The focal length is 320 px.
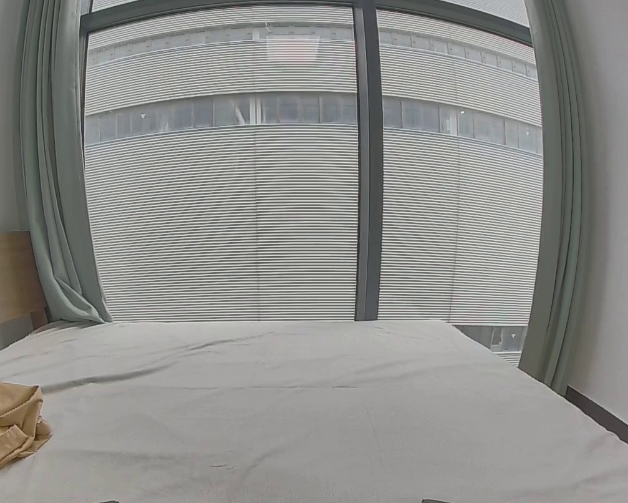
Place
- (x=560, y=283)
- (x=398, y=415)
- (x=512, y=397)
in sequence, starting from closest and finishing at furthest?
(x=398, y=415) < (x=512, y=397) < (x=560, y=283)

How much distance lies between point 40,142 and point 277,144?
43.28 inches

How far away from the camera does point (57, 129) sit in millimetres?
1215

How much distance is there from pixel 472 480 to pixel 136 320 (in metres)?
1.513

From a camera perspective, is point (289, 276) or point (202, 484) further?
point (289, 276)

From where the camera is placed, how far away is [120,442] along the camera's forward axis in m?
0.456

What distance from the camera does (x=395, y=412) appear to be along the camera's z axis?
0.629 m

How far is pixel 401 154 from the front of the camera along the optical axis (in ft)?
4.924

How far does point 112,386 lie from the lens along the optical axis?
0.679 m

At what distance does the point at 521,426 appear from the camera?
56.2 centimetres

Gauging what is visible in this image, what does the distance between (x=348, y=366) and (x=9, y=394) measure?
858 mm

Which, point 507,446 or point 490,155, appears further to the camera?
point 490,155

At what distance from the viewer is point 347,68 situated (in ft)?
5.191

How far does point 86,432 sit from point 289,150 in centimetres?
138.2

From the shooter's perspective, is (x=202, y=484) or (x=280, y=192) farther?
(x=280, y=192)

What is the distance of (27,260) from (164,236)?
686 millimetres

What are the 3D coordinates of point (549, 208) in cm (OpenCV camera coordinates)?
(115.9, -26.9, 147.1)

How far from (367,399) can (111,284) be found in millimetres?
1323

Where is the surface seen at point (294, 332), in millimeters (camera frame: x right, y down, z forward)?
(-72, 310, 1219)

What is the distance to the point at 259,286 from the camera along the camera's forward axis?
151.5cm

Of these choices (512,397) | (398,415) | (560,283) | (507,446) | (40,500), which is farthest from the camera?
(560,283)

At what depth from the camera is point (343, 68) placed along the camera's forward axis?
62.20 inches

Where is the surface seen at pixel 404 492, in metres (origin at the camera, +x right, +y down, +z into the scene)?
(0.146, 0.338, 0.380)
